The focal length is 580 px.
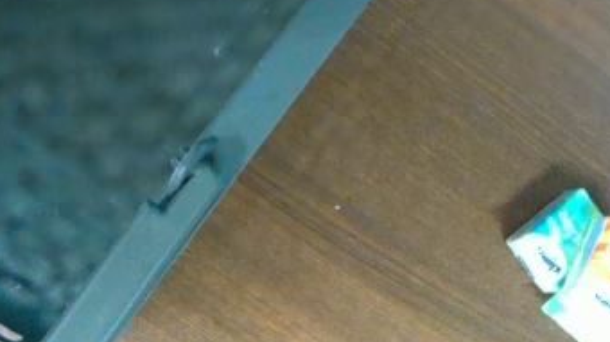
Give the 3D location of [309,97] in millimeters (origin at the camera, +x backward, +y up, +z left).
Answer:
(-478, 60, -5)

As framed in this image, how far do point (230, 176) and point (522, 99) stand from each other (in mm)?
381

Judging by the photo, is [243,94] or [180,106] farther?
[180,106]

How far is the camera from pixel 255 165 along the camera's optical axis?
46.4 cm

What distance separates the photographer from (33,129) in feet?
1.414

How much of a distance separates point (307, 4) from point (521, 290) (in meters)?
0.353

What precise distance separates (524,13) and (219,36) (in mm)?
270

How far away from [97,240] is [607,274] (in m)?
0.371

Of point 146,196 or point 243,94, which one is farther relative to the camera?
point 146,196

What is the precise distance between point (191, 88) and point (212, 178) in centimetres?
28.0

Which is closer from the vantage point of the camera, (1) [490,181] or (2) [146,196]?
(2) [146,196]

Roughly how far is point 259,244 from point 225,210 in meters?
0.037

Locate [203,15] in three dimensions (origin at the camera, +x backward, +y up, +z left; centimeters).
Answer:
(-45.4, 11.8, 7.6)

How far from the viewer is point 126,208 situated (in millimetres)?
425

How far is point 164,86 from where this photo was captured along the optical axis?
1.451 feet

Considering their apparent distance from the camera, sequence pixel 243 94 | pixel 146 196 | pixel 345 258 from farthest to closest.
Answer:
pixel 345 258 > pixel 146 196 > pixel 243 94

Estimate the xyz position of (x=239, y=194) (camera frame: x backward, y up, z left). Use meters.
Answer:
(-0.459, -0.018, 0.050)

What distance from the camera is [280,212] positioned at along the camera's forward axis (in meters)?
0.459

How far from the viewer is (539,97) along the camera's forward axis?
494 mm

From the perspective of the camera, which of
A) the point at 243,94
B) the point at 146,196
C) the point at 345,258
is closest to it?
the point at 243,94

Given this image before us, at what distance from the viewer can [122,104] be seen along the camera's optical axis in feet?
1.437

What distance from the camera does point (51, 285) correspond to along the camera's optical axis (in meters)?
0.412

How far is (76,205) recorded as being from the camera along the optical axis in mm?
423
